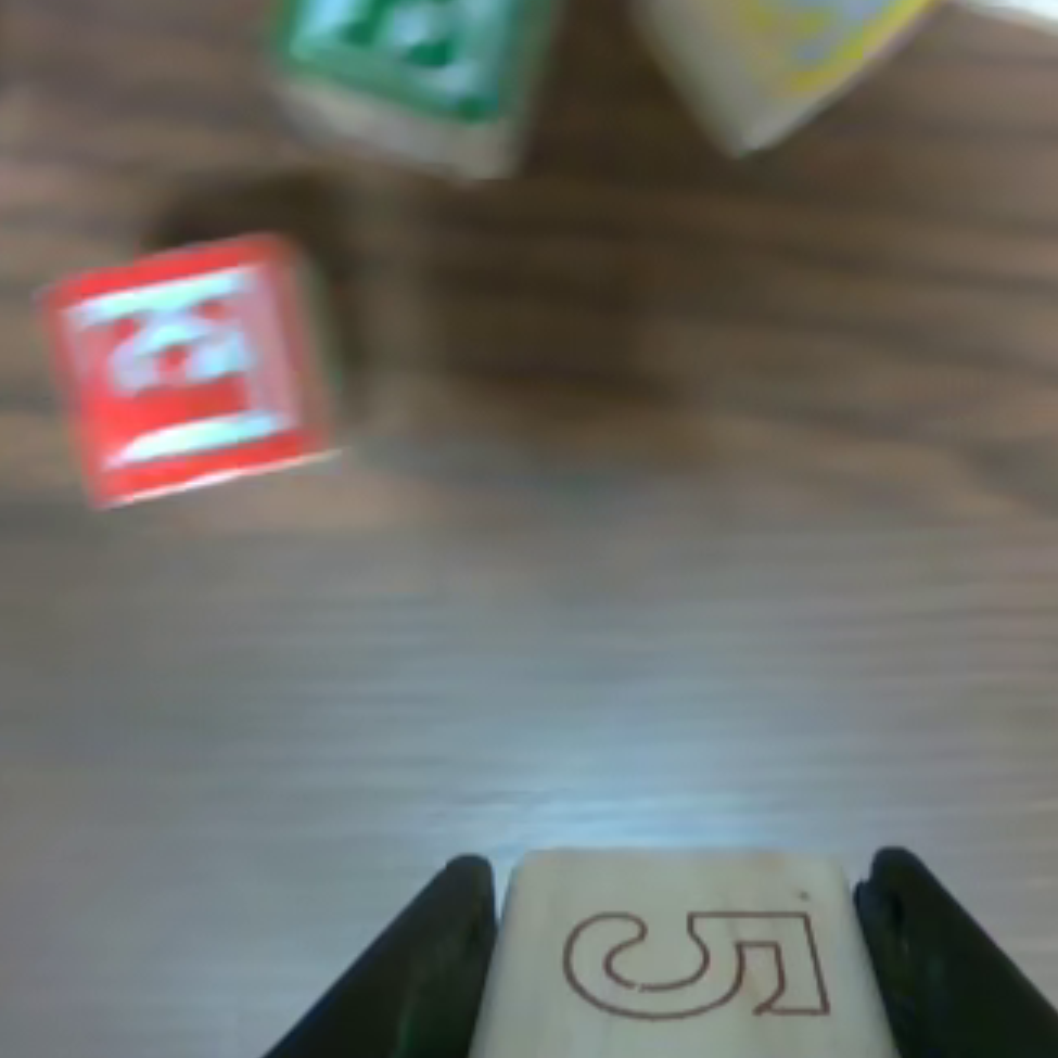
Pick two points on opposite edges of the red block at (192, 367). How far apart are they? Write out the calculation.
Real size ~ 3.1 cm
Edge pixels: (165, 251), (220, 482)
Size in pixels = sqrt((220 - 165)**2 + (482 - 251)**2) = 237 px
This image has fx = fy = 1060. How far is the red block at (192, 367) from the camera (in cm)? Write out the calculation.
Distance = focal length * real size / size in pixels = 1060 * 3.1 / 237 = 13.9 cm
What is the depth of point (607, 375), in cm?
17.4
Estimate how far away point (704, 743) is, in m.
0.183
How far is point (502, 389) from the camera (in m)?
0.173
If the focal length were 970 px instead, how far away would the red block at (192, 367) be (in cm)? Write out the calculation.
Distance = focal length * real size / size in pixels = 970 * 3.1 / 237 = 12.7 cm
